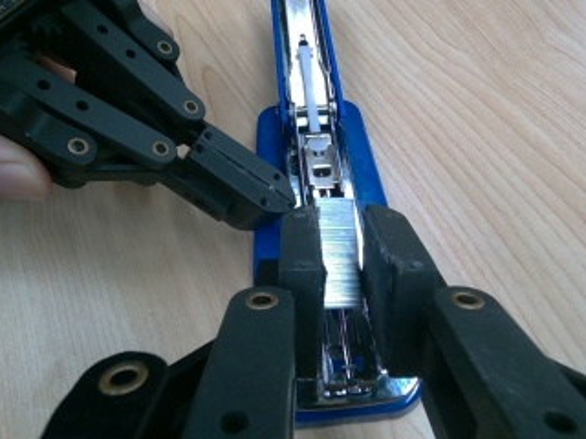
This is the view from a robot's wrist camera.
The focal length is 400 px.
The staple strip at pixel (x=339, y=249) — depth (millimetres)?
98 millimetres
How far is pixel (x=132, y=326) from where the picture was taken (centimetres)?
15.2 centimetres
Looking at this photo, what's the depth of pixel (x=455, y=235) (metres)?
0.163 metres
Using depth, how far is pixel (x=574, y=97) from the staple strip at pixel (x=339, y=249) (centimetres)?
17.8 centimetres
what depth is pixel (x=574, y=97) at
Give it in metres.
0.195 metres
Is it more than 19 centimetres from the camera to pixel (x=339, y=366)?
nope
